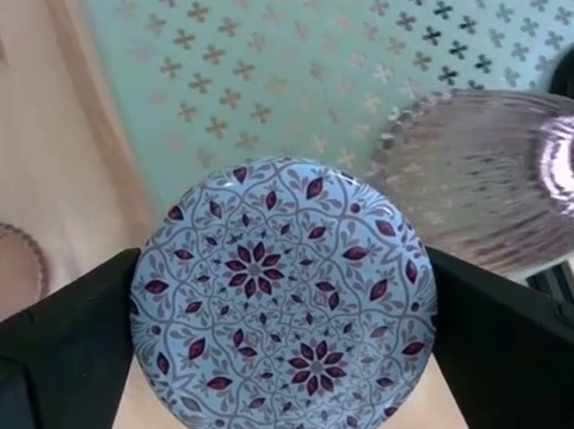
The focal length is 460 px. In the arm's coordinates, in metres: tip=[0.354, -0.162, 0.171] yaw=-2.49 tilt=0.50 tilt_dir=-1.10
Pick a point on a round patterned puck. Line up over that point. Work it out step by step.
Round patterned puck: pixel (282, 304)
Going straight down, the gripper lands at: (290, 275)
Gap right in the picture: about -0.006 m
Gap up in the picture: about -0.004 m
Picture right, in the arm's axes = (cos(yaw), sin(yaw)) = (cos(-2.49), sin(-2.49)) = (-0.795, -0.606)
Picture up, in the arm's axes = (-sin(yaw), cos(yaw)) = (0.606, -0.795)
Move = gap right * picture right + gap up * picture up = -0.006 * (-0.795, -0.606) + (-0.004) * (0.606, -0.795) = (0.002, 0.007) m
Target = tip + move = (0.354, -0.162) + (0.002, 0.007) = (0.356, -0.155) m
Distance to move = sqrt(0.002^2 + 0.007^2) = 0.007 m
Lined up already (within 0.02 m)? 0.007 < 0.02, so yes
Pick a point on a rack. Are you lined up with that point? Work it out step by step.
Rack: pixel (359, 44)
Going straight down, the gripper lands at: (290, 275)
Gap right in the picture: about 0.035 m
Gap up in the picture: about 0.082 m
Picture right, in the arm's axes = (cos(yaw), sin(yaw)) = (cos(-2.49), sin(-2.49)) = (-0.795, -0.606)
Picture up, in the arm's axes = (-sin(yaw), cos(yaw)) = (0.606, -0.795)
Move = gap right * picture right + gap up * picture up = 0.035 * (-0.795, -0.606) + 0.082 * (0.606, -0.795) = (0.022, -0.086) m
Target = tip + move = (0.354, -0.162) + (0.022, -0.086) = (0.376, -0.248) m
Distance to move = sqrt(0.022^2 + (-0.086)^2) = 0.089 m
Lined up (within 0.02 m)? 0.089 >= 0.02, so no
